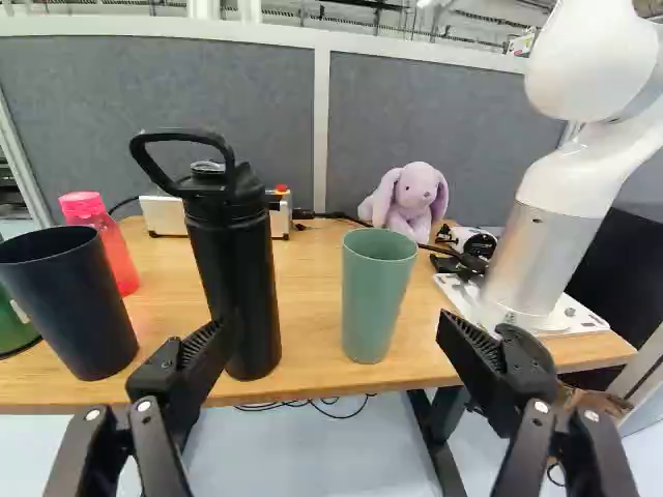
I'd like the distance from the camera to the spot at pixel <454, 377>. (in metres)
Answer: 0.330 metres
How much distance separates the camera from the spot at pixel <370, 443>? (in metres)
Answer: 0.854 metres
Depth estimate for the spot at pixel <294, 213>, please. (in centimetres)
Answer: 74.7 centimetres
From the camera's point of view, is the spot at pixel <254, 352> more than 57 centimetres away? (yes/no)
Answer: no
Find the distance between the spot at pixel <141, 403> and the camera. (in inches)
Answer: 3.9 inches
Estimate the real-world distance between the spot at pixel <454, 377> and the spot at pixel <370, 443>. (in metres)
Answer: 0.717 metres
